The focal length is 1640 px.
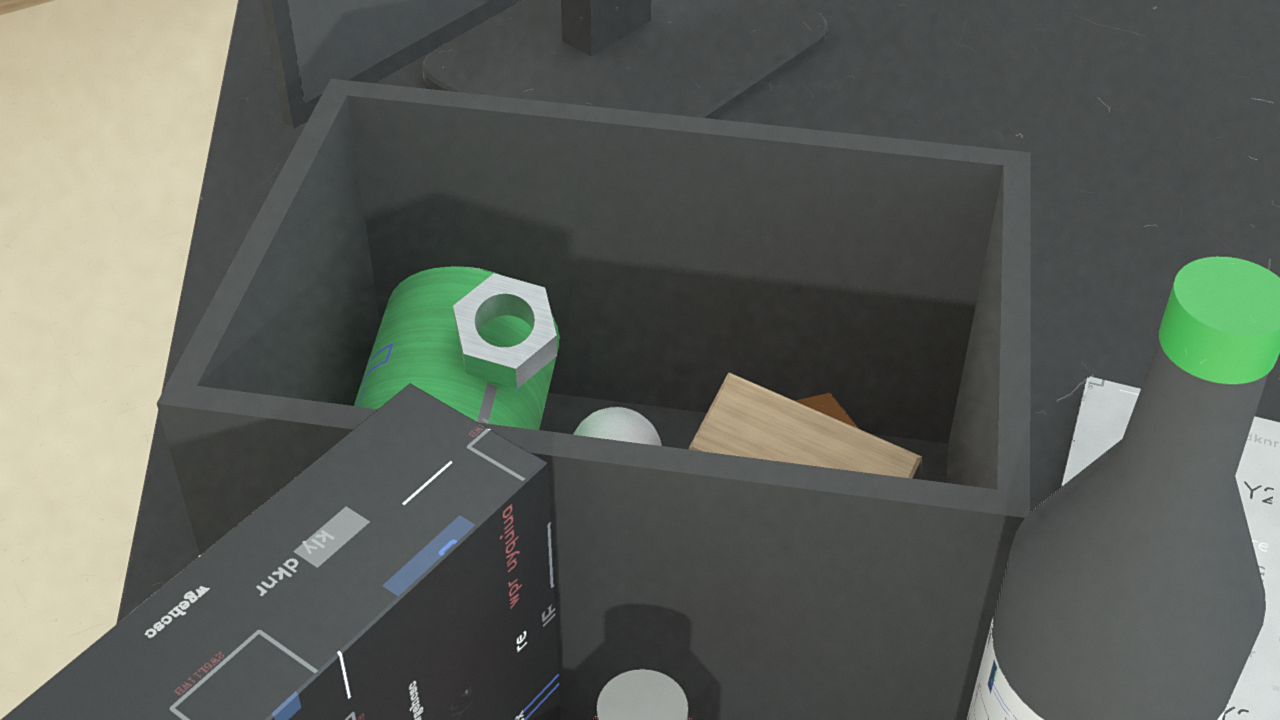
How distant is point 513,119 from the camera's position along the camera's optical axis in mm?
696

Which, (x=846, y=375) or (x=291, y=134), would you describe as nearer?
(x=846, y=375)

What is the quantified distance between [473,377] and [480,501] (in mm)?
186

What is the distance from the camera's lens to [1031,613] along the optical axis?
0.486 meters

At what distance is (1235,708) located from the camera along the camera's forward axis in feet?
2.185

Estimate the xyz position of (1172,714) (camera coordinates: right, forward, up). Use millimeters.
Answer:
(157, 482, -104)

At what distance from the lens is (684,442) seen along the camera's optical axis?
2.577ft

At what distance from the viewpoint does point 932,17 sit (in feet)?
3.476

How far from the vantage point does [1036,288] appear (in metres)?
0.871

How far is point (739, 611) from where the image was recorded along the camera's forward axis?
0.595 meters

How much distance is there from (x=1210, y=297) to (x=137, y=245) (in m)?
1.706

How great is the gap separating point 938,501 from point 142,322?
1471 millimetres

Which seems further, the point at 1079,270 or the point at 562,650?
the point at 1079,270

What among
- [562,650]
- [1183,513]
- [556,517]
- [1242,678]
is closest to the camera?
[1183,513]

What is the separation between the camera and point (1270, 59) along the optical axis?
1.027 metres

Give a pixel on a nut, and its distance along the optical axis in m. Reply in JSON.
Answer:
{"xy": [498, 304], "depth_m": 0.683}

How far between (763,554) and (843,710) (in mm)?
94

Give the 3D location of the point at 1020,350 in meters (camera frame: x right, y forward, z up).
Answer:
(0.137, 0.591, 0.003)
